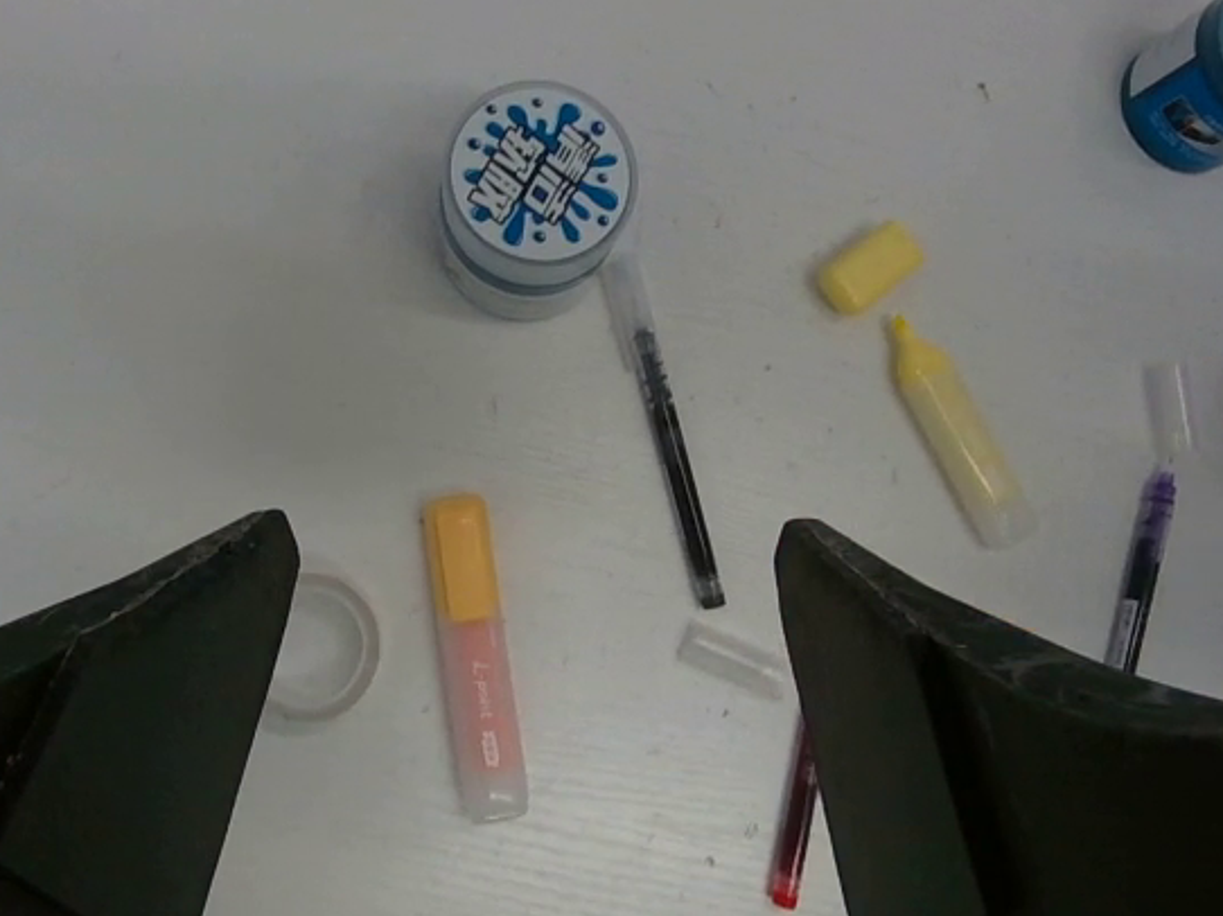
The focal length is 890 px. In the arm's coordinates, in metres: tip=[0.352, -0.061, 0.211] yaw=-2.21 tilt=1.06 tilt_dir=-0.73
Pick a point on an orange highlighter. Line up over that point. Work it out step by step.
Orange highlighter: pixel (456, 520)
Where the gripper would land: (467, 564)
Offset right in the picture ≈ -0.005 m
Offset up in the picture ≈ 0.016 m
Picture right, in the arm's axes = (cos(yaw), sin(yaw)) = (cos(-2.21), sin(-2.21)) = (-0.597, -0.803)
Picture up, in the arm's axes = (-sin(yaw), cos(yaw)) = (0.803, -0.597)
Move = offset right × picture right + offset up × picture up = -0.005 × (-0.597, -0.803) + 0.016 × (0.803, -0.597) = (0.016, -0.006) m
Target = tip + move = (0.352, -0.061) + (0.016, -0.006) = (0.368, -0.067) m
Length of the move = √(0.016² + (-0.006)²) = 0.017 m
Lined up to begin with (within 0.02 m)? 0.017 < 0.02, so yes
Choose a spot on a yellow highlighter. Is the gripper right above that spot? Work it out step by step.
Yellow highlighter: pixel (982, 483)
Where the gripper would land: (467, 564)
Offset right in the picture ≈ 0.205 m
Offset up in the picture ≈ 0.034 m
Picture right, in the arm's axes = (cos(yaw), sin(yaw)) = (cos(-2.21), sin(-2.21)) = (-0.597, -0.803)
Picture up, in the arm's axes = (-sin(yaw), cos(yaw)) = (0.803, -0.597)
Move = offset right × picture right + offset up × picture up = 0.205 × (-0.597, -0.803) + 0.034 × (0.803, -0.597) = (-0.095, -0.185) m
Target = tip + move = (0.352, -0.061) + (-0.095, -0.185) = (0.257, -0.246) m
Length of the move = √((-0.095)² + (-0.185)²) = 0.208 m
Lined up (within 0.02 m)? 0.208 ≥ 0.02, so no
